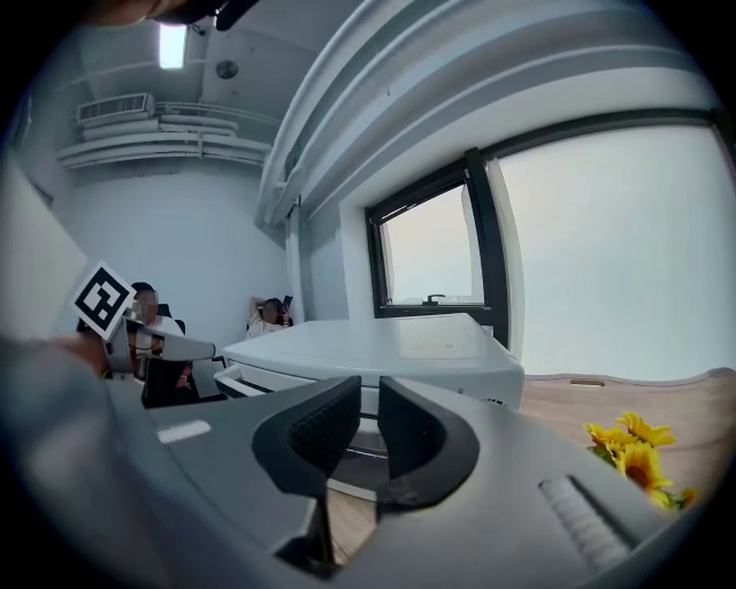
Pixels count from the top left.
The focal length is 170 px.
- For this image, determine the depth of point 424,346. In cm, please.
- The range from the camera to point 424,346 is 19.7 cm.
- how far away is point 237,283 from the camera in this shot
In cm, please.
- Point 237,283 appears at a camera distance of 157.4 cm.
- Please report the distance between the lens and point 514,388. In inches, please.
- The z-distance from the camera to point 514,388 is 4.4 in.
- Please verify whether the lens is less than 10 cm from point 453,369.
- No.
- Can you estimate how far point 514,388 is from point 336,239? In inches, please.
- As the crow flies, point 336,239 to point 514,388 is 54.2 in.
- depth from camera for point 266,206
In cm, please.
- Along the camera's viewing axis, point 266,206 is 142.8 cm out.
